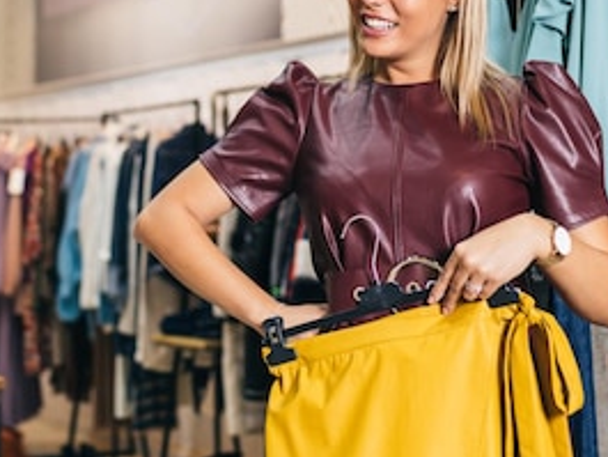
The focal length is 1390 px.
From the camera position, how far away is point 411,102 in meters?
2.00

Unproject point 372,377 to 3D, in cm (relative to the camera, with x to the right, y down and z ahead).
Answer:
(9, 20, 184)

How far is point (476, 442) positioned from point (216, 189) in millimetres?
548

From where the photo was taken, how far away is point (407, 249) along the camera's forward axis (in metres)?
1.96

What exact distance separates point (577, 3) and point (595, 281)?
846mm

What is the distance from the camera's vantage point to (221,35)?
6.43 metres

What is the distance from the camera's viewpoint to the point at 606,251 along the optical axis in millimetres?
2020

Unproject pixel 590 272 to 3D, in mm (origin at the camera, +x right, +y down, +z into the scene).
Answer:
(399, 61, 1978)

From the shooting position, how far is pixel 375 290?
1873 millimetres

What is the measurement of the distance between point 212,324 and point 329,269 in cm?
364

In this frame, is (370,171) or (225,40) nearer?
(370,171)

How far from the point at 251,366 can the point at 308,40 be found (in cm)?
143

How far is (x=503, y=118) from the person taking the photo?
2004 mm

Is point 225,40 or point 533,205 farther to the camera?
point 225,40

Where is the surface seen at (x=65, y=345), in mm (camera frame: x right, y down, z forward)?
(-1189, 584, 6857)

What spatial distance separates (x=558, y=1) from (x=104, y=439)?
5.10 metres

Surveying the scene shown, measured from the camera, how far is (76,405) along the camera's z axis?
6978mm

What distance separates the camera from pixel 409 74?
6.65 feet

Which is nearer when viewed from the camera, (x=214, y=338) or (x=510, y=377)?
(x=510, y=377)

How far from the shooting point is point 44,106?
316 inches

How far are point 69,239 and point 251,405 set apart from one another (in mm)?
1594
